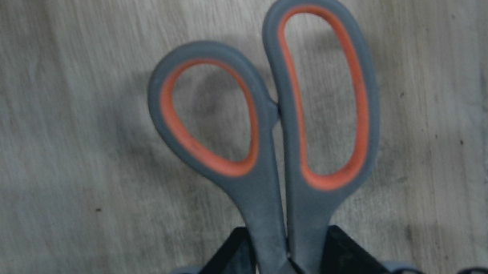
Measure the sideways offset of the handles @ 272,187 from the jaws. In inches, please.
0.3 left

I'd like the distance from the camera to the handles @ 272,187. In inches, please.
5.2

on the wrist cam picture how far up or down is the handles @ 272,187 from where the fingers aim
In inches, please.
1.3 up

